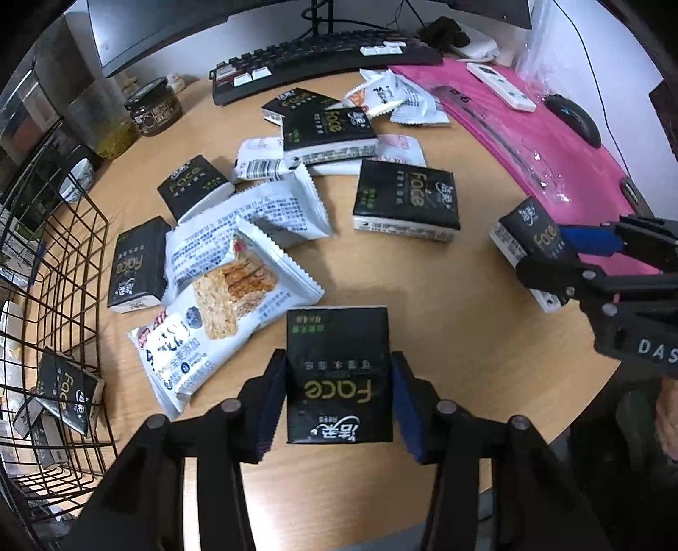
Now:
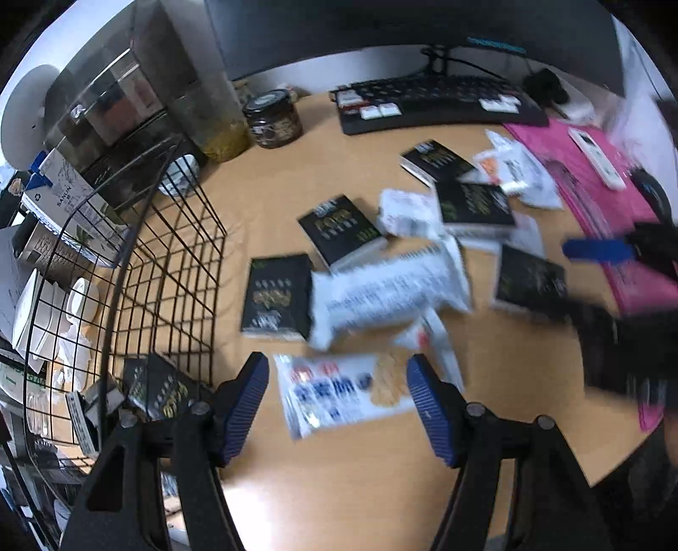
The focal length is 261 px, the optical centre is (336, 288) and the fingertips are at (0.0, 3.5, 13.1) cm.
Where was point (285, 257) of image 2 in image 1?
[142, 224]
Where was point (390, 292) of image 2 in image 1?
[224, 228]
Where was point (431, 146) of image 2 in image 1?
[293, 92]
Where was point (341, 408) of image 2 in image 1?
[188, 358]
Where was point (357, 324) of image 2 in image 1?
[196, 269]
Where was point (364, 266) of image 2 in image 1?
[203, 211]
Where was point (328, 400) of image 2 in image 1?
[173, 354]
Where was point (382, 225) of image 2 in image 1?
[234, 174]
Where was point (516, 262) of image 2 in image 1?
[380, 173]
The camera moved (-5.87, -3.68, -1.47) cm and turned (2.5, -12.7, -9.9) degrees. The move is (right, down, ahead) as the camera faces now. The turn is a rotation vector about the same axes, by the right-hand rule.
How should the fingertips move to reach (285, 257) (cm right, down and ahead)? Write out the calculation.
Match in image 1: (142, 224)
Lens distortion: too large to triangulate
Estimated depth ≈ 19.2 cm
Right of the camera = (x - centre x) * depth / focal length = (285 - 336) * 19.2 / 261 = -3.8 cm
Down from the camera = (y - centre y) * depth / focal length = (257 - 288) * 19.2 / 261 = -2.3 cm
From the fingertips = (right, down, depth) - fingertips = (-3.8, -2.3, 19.2) - (0.0, 3.5, 13.1) = (-3.8, -5.8, 6.1) cm
Is that point where the fingertips would close? no
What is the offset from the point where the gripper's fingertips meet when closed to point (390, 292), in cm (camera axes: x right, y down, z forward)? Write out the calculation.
Match in image 1: (224, 228)
Lens distortion: too large to triangulate
Estimated depth ≈ 15.9 cm
Right of the camera = (x - centre x) * depth / focal length = (390 - 336) * 15.9 / 261 = 3.3 cm
Down from the camera = (y - centre y) * depth / focal length = (292 - 288) * 15.9 / 261 = 0.2 cm
From the fingertips = (right, down, depth) - fingertips = (3.3, 0.2, 15.9) - (0.0, 3.5, 13.1) = (3.3, -3.3, 2.8) cm
Is that point where the fingertips would close? no
